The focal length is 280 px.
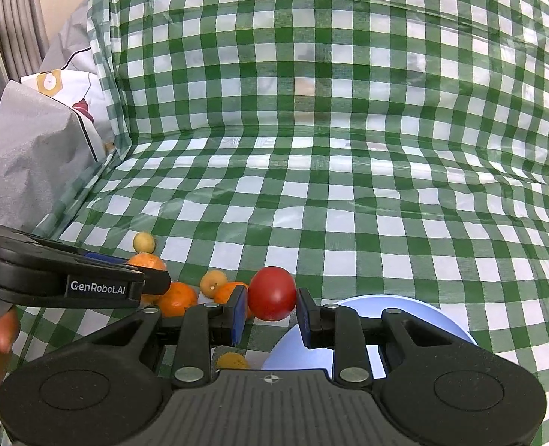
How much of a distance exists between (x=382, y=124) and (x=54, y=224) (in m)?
0.54

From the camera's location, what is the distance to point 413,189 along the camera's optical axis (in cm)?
34.8

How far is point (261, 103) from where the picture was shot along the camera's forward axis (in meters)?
0.44

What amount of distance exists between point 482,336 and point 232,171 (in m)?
0.38

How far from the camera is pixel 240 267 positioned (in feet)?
0.95

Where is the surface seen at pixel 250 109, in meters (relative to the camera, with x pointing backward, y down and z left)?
(-0.443, -0.191, 0.041)

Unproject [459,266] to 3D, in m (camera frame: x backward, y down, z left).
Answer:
(-0.260, 0.048, -0.206)

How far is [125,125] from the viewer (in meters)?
0.42

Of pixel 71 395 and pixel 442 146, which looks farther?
pixel 442 146

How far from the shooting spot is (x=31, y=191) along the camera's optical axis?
0.28 meters

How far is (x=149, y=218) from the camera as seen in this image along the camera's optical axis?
336 millimetres

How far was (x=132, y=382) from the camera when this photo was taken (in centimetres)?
4.7

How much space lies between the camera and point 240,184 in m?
0.38

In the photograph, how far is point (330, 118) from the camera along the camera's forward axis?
0.44 meters

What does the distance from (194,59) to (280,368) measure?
458mm

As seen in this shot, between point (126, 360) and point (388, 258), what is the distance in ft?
0.89

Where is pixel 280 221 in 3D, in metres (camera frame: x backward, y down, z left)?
(-0.324, -0.002, -0.007)

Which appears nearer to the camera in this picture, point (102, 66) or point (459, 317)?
point (459, 317)

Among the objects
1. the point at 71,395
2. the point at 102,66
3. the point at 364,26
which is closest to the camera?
the point at 71,395

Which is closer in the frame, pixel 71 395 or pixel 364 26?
pixel 71 395

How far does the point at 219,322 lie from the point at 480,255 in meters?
0.31

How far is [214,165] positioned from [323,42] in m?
0.26

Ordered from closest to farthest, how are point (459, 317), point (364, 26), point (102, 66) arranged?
point (459, 317) → point (364, 26) → point (102, 66)
